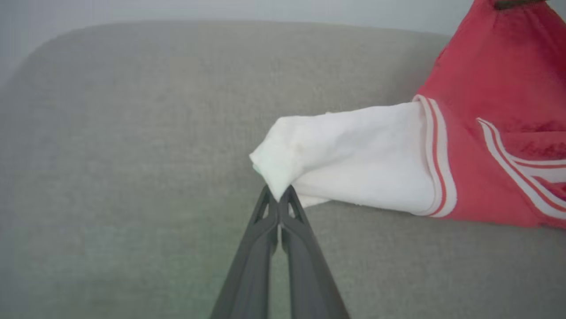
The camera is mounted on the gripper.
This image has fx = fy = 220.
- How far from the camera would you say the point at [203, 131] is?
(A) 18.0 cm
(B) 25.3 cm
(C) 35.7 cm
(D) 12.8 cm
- A
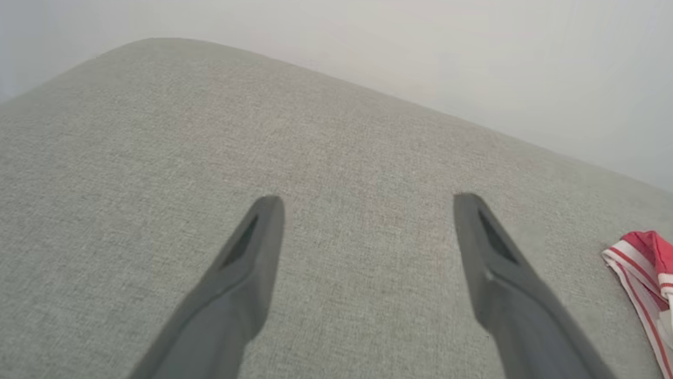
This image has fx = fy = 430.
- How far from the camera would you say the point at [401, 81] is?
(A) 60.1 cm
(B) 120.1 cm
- A
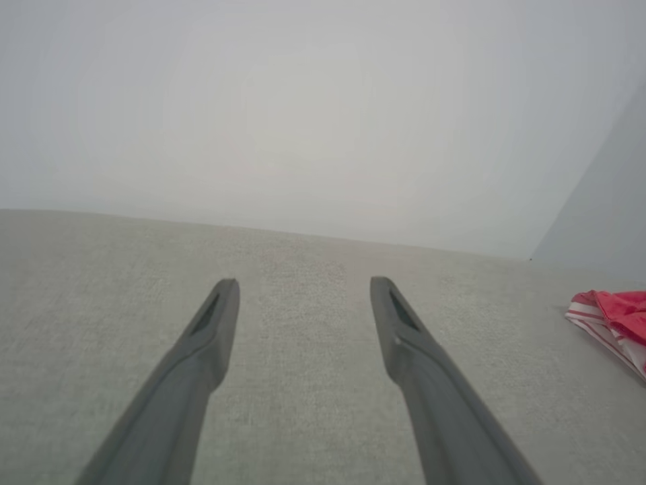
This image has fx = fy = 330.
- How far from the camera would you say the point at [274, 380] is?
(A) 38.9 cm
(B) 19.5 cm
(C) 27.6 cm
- B
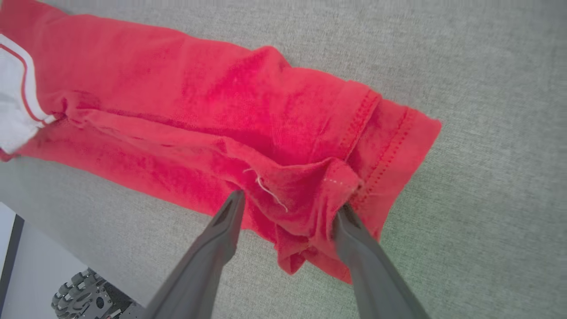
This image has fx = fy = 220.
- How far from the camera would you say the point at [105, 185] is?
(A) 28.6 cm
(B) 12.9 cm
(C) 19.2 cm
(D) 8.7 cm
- C
